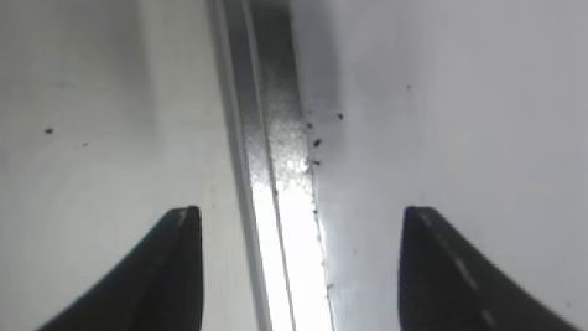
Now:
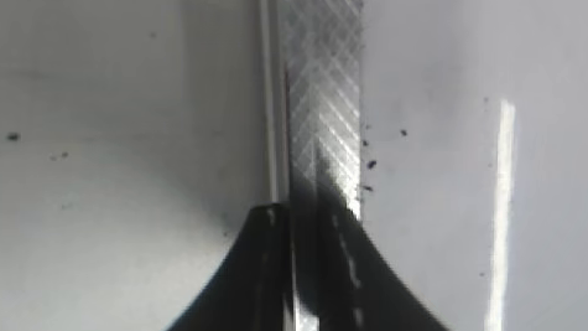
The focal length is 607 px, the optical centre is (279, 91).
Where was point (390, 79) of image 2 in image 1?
[328, 76]
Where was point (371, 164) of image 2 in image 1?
[317, 142]
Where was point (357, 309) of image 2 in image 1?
on the gripper
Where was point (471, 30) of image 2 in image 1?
[390, 34]
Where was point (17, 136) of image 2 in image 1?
[50, 129]
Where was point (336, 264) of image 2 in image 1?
on the gripper
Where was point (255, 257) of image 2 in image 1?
on the gripper
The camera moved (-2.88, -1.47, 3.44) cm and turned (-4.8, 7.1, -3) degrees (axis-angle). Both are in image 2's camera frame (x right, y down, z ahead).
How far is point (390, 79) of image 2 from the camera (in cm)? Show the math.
Match in image 1: (328, 76)
Lens distortion: small
Corrected for the turn = (328, 76) rotated by (4.8, -7.1, 3) degrees = (255, 26)
Shift in x = 255 − 390 = -135 px
Pixels from centre = 255 − 279 = -24 px
Depth = (focal length × move right − pixels from centre × move ahead) / shift = (607 × (-2.88) − (-24) × 3.44) / (-135) = (-1748.16 − (-82.56)) / (-135) = -1665.6 / (-135) = 12.3 cm
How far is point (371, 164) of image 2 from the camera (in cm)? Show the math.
Match in image 1: (317, 142)
Lens distortion: small
Corrected for the turn = (317, 142) rotated by (4.8, -7.1, 3) degrees = (240, 91)
Shift in x = 240 − 371 = -131 px
Pixels from centre = 240 − 279 = -39 px
Depth = (focal length × move right − pixels from centre × move ahead) / shift = (607 × (-2.88) − (-39) × 3.44) / (-131) = (-1748.16 − (-134.16)) / (-131) = -1614 / (-131) = 12.3 cm
